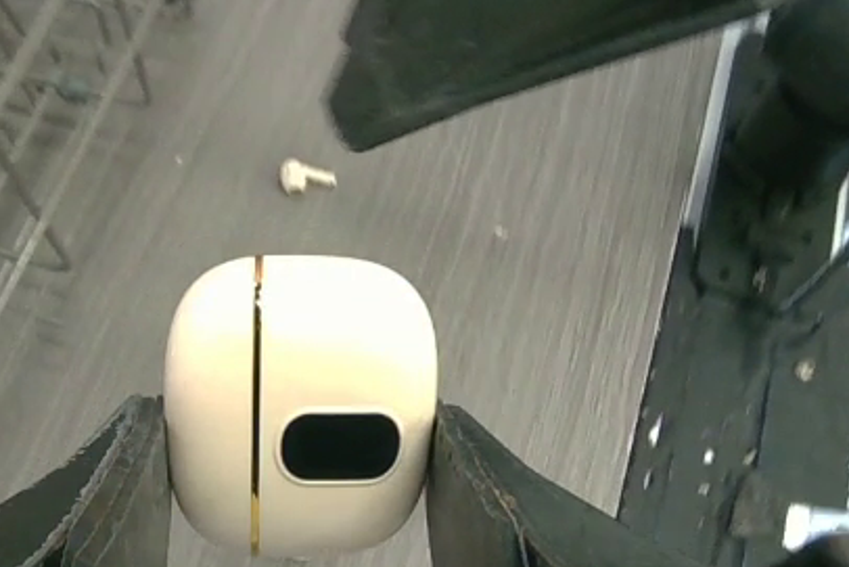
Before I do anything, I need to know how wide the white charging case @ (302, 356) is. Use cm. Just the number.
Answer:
4.2
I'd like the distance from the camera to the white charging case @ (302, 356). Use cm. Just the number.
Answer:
12.4
